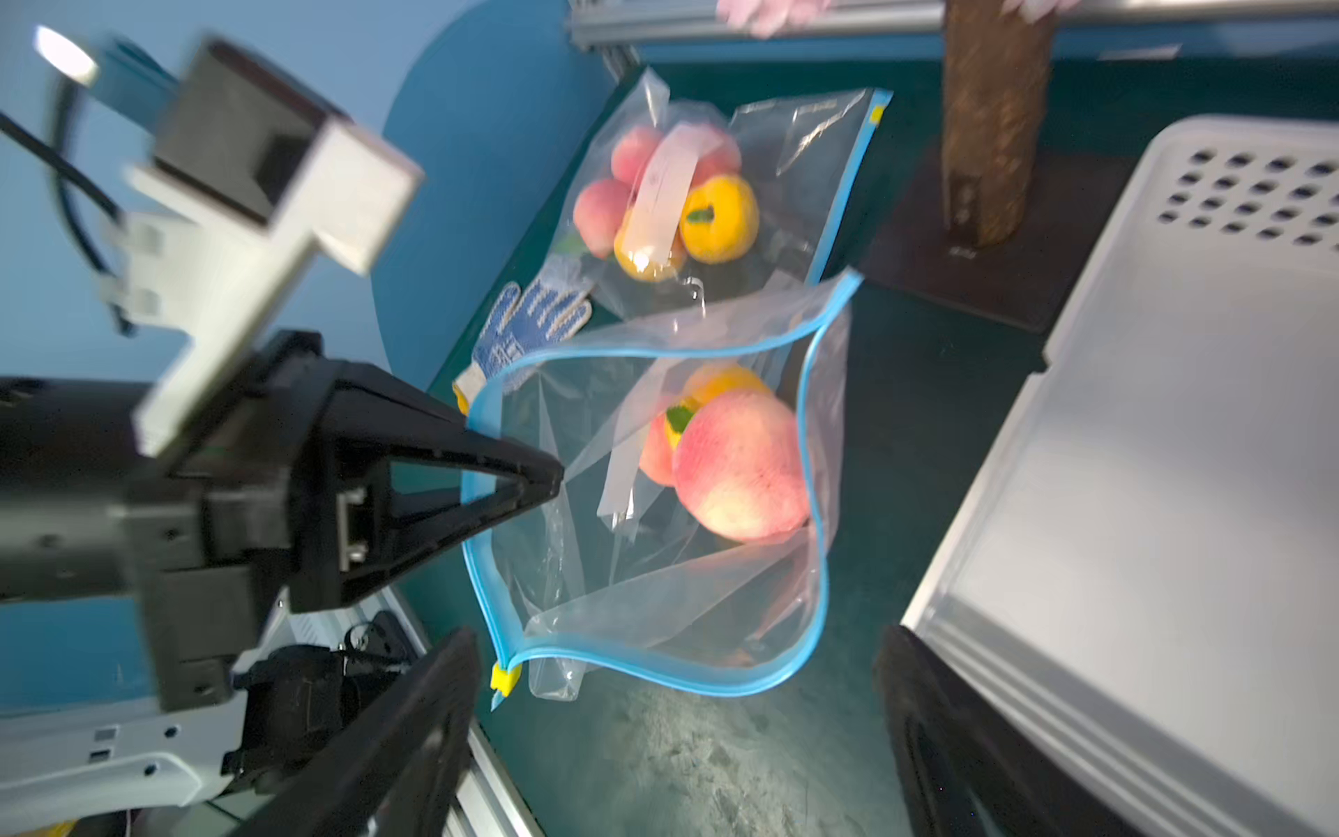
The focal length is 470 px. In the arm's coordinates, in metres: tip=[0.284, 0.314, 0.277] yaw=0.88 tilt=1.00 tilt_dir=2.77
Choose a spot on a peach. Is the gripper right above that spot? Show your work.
Peach: at (736, 455)
Spot straight below the gripper: (848, 654)
Gap right in the picture ≈ -0.027 m
Gap up in the picture ≈ 0.091 m
Picture right, in the arm's axes = (cos(yaw), sin(yaw)) = (cos(0.88), sin(0.88)) = (0.637, 0.771)
Picture up, in the arm's axes = (-sin(yaw), cos(yaw)) = (-0.771, 0.637)
Move = gap right · picture right + gap up · picture up = -0.027 · (0.637, 0.771) + 0.091 · (-0.771, 0.637) = (-0.087, 0.037) m
Target = tip + move = (0.284, 0.314) + (-0.087, 0.037) = (0.197, 0.351) m
Length of the move = √((-0.087)² + 0.037²) = 0.095 m
Lined up (within 0.02 m)? 0.095 ≥ 0.02, so no
